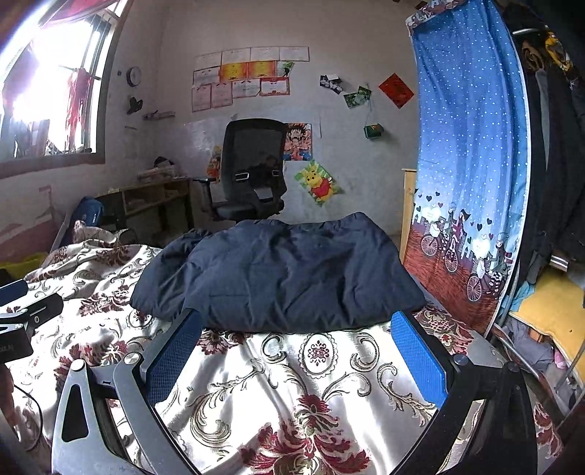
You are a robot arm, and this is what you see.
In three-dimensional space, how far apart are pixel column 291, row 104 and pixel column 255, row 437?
89.7 inches
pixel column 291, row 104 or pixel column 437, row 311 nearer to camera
pixel column 437, row 311
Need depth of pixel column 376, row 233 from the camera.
16.3 inches
